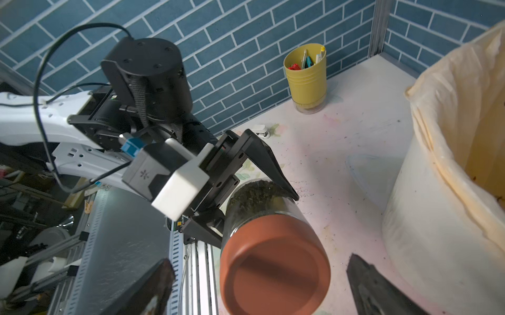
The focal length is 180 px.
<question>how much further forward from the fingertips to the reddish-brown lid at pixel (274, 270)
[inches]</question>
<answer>0.6 inches.</answer>
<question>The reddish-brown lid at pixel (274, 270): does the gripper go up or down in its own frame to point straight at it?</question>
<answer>Down.</answer>
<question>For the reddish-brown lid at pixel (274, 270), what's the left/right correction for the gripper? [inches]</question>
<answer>Right by 0.5 inches.</answer>
